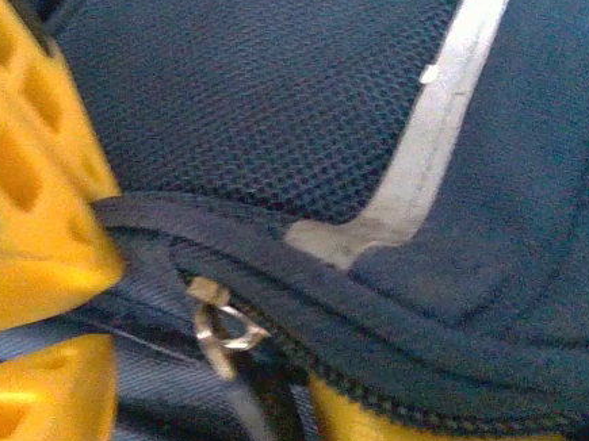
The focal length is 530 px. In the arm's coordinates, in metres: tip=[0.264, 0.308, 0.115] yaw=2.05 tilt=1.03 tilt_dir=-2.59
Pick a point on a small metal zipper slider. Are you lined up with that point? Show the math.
Small metal zipper slider: at (259, 394)
Spot straight below the gripper: (221, 361)
Gap right in the picture ≈ 0.007 m
Gap up in the picture ≈ -0.007 m
Picture right, in the arm's axes = (cos(yaw), sin(yaw)) = (cos(2.05), sin(2.05)) = (-0.461, 0.887)
Picture up, in the arm's axes = (-sin(yaw), cos(yaw)) = (-0.887, -0.461)
Move = gap right × picture right + gap up × picture up = 0.007 × (-0.461, 0.887) + (-0.007) × (-0.887, -0.461) = (0.003, 0.009) m
New position = tip + move = (0.264, 0.308) + (0.003, 0.009) = (0.267, 0.317) m
Length of the move = √(0.003² + 0.009²) = 0.009 m
Lined up (within 0.02 m)? 0.009 < 0.02, so yes
